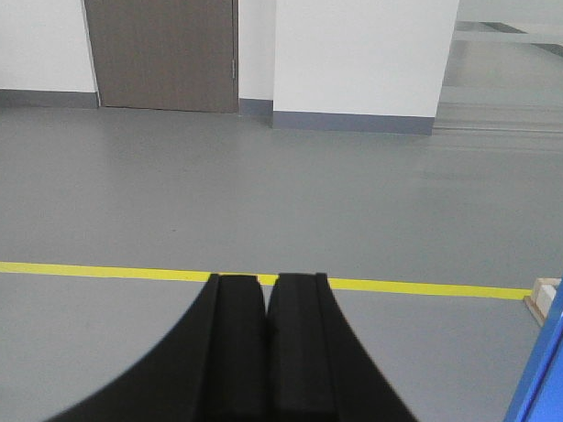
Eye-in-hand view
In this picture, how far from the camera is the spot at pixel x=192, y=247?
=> About 1.63 m.
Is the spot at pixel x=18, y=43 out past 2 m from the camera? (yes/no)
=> yes
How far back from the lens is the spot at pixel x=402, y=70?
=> Estimated at 2.50 m.
